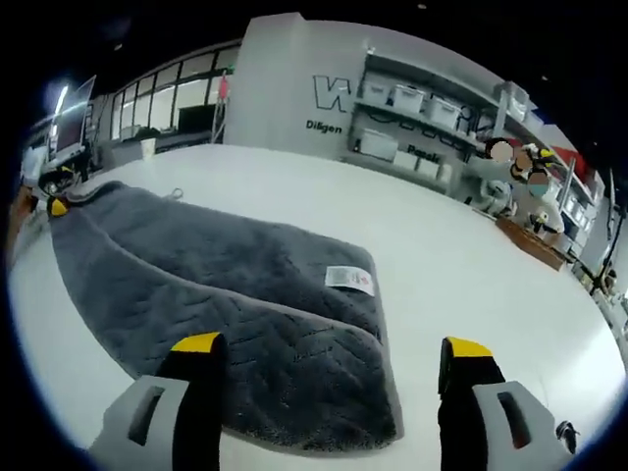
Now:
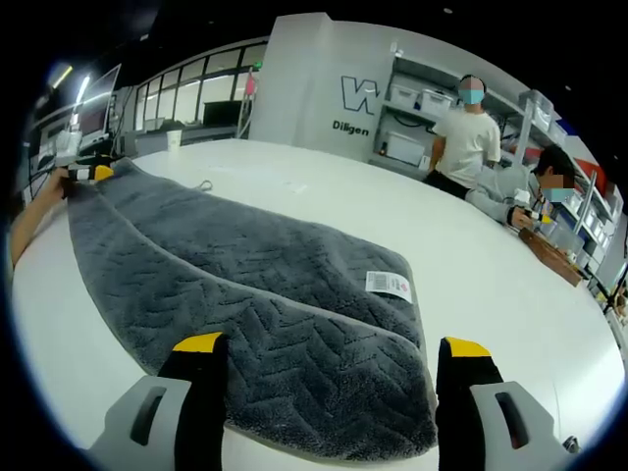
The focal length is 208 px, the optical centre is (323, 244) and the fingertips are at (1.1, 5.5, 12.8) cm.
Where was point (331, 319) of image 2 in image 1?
[286, 313]
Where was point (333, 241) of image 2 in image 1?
[293, 240]
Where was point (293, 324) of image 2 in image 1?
[251, 319]
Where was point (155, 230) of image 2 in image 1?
[129, 239]
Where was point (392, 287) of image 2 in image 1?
[351, 281]
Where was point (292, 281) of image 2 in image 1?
[253, 279]
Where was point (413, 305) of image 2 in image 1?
[374, 298]
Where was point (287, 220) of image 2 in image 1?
[252, 222]
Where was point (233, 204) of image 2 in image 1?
[201, 210]
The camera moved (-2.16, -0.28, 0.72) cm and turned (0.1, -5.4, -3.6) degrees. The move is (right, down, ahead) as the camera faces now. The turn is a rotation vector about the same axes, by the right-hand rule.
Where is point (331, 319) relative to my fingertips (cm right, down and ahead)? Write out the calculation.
Same point in image 1: (286, 313)
Lens distortion: too large to triangulate
Estimated depth ≈ 14.3 cm
Right of the camera ≈ 0.5 cm
Down from the camera ≈ 5.4 cm
Offset = (right, down, depth) − fingertips = (0.5, 5.4, 14.3) − (1.1, 5.5, 12.8) = (-0.6, -0.1, 1.5) cm
Between the fingers? no
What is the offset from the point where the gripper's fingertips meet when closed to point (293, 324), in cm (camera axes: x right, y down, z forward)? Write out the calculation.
Same point in image 1: (251, 319)
Lens distortion: too large to triangulate
Estimated depth ≈ 13.3 cm
Right of the camera ≈ -2.0 cm
Down from the camera ≈ 5.4 cm
Offset = (right, down, depth) − fingertips = (-2.0, 5.4, 13.3) − (1.1, 5.5, 12.8) = (-3.1, -0.1, 0.5) cm
Between the fingers? maybe
